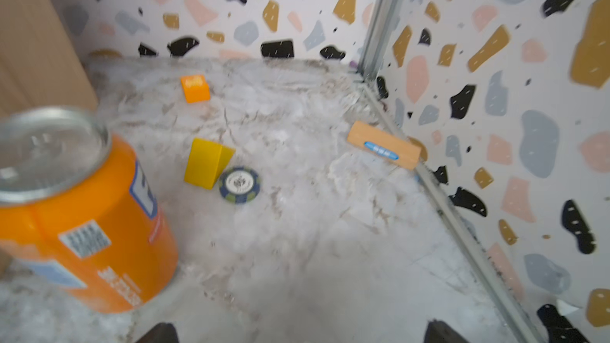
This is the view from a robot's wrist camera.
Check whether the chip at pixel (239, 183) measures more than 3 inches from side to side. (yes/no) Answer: no
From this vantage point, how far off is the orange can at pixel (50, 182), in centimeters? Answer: Maybe 10.6 centimeters.
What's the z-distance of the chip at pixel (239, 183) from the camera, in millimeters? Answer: Roughly 257 millimeters from the viewpoint.
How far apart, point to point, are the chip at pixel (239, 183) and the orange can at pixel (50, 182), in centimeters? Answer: approx 15.7 centimeters
